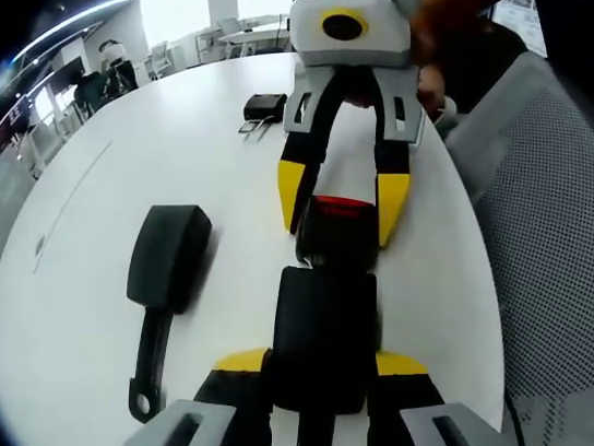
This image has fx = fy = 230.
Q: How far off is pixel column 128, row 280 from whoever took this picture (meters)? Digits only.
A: 0.126
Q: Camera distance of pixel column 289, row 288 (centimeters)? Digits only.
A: 11.1
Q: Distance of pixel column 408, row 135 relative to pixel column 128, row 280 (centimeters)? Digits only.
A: 21.2
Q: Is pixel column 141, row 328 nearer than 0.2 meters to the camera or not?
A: yes
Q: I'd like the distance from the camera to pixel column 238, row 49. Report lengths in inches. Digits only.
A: 67.4
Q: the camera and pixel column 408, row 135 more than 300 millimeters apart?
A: no
